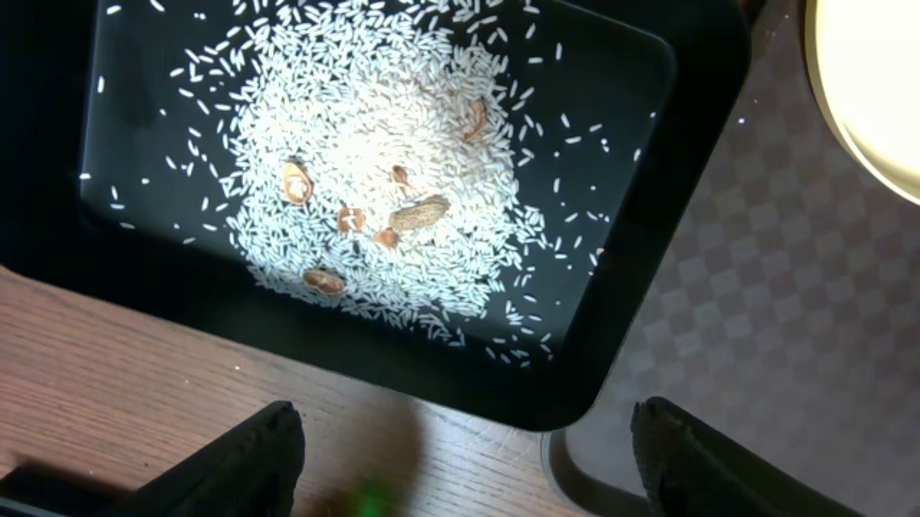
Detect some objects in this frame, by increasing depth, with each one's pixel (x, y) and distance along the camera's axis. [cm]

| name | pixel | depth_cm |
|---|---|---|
| black tray | [663, 78] | 20.1 |
| gray checkered placemat | [781, 310] | 22.8 |

